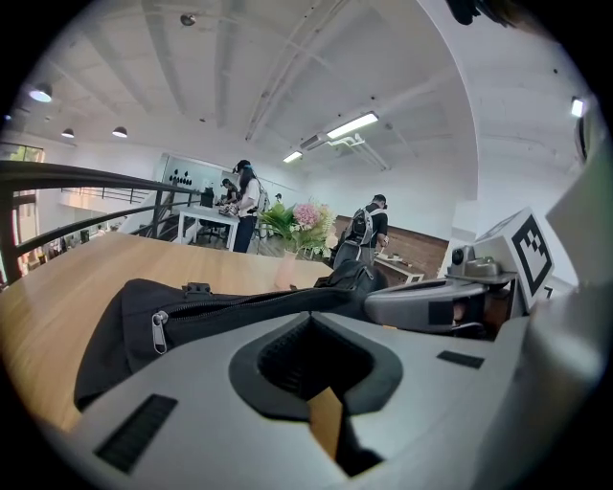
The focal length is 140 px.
nearer item, the surface at (251, 151) vs the surface at (351, 128): surface at (351, 128)
camera-to-surface at (322, 169) distance (feet): 16.2
the surface at (271, 164) camera range (feet): 16.4
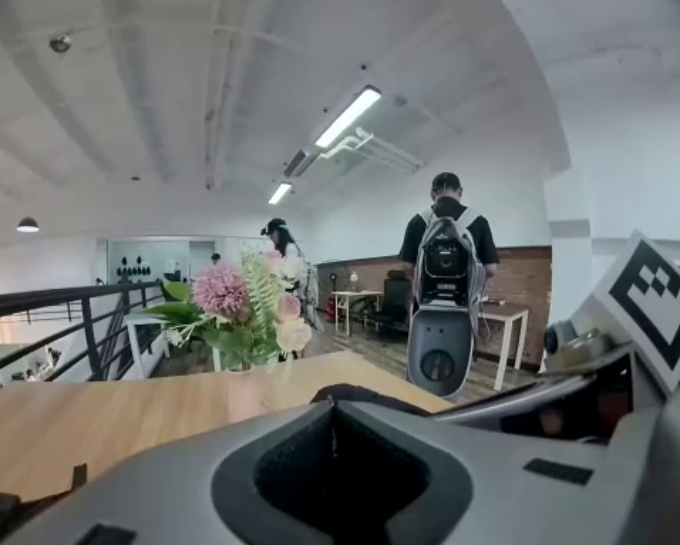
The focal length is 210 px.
nearer item, the surface at (465, 167) vs the surface at (252, 436): surface at (252, 436)
camera-to-surface at (199, 417) distance (feet): 1.0
the surface at (374, 251) camera range (feet): 13.2
